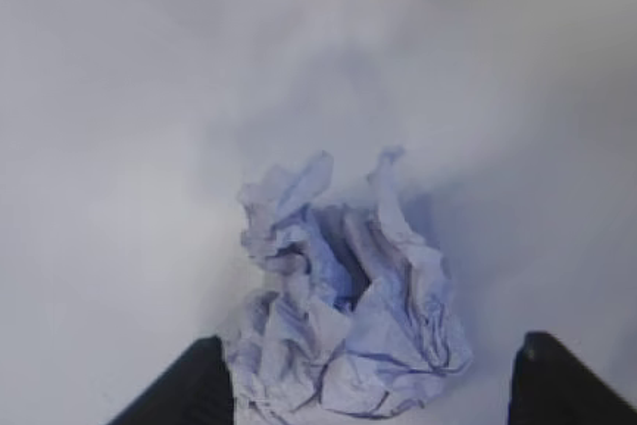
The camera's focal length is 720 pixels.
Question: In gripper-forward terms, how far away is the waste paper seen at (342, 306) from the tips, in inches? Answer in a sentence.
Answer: In the gripper's forward direction, the gap from the tips to the waste paper seen at (342, 306) measures 1.6 in.

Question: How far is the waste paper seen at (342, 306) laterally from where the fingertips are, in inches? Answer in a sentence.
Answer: The arm's lateral step to align the jaws with the waste paper seen at (342, 306) is 0.2 in left.

